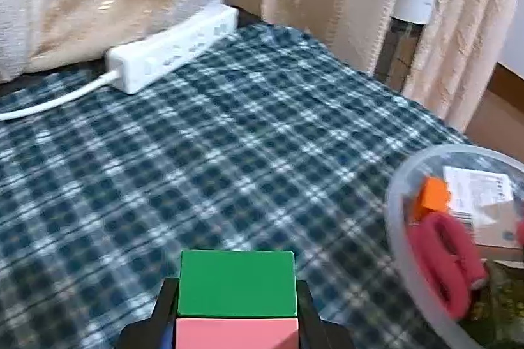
**Question:** Making a collage where they overlap and the real depth order is kept, which of the green block at 219,283 or the white power strip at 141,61 goes in front?
**Answer:** The green block

**Question:** Towing the green block at 219,283 and the white power strip away from the lens together, is the green block at 219,283 the trailing one?
**Answer:** Yes

**Question:** Gust hitting the white power strip on its centre-facing side: would it move right or left in the photo?
**Answer:** Left

